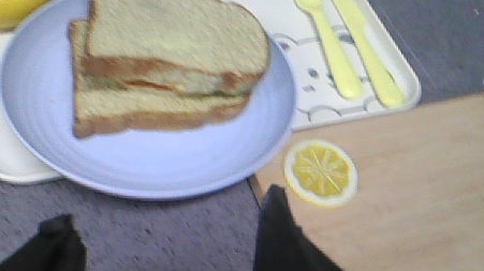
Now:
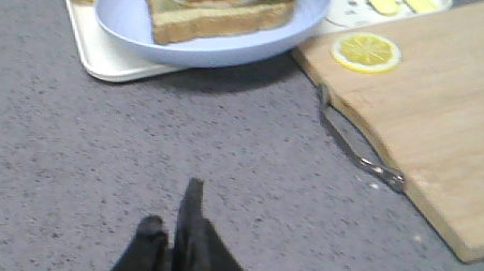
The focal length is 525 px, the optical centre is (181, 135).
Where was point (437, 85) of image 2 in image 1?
[389, 234]
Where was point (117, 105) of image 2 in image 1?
[18, 224]
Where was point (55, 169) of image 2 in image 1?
out of view
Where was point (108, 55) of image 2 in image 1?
[10, 128]
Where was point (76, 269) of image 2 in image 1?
out of view
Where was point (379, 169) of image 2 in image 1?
out of view
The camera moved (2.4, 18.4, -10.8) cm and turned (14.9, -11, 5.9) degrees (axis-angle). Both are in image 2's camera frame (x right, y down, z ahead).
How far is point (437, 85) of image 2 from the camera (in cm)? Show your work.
Match in image 1: (389, 234)
Lens distortion: small
Corrected for the turn = (389, 234) rotated by (-14.9, 11, -5.9) degrees = (563, 374)
Disparity in y = 374 − 85 = 289 px
Pixels from centre = 374 − 135 = 239 px
Depth = (focal length × move down − pixels from centre × move ahead) ÷ disparity = (525 × 18.4 − 239 × (-10.8)) ÷ 289 = (9660 − (-2581.2)) ÷ 289 = 12241.2 ÷ 289 = 42.4 cm
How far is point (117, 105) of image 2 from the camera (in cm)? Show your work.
Match in image 1: (18, 224)
Lens distortion: small
Corrected for the turn = (18, 224) rotated by (-14.9, 11, -5.9) degrees = (132, 380)
Disparity in y = 380 − 105 = 275 px
Pixels from centre = 380 − 135 = 245 px
Depth = (focal length × move down − pixels from centre × move ahead) ÷ disparity = (525 × 18.4 − 245 × (-10.8)) ÷ 275 = (9660 − (-2646)) ÷ 275 = 12306 ÷ 275 = 44.7 cm
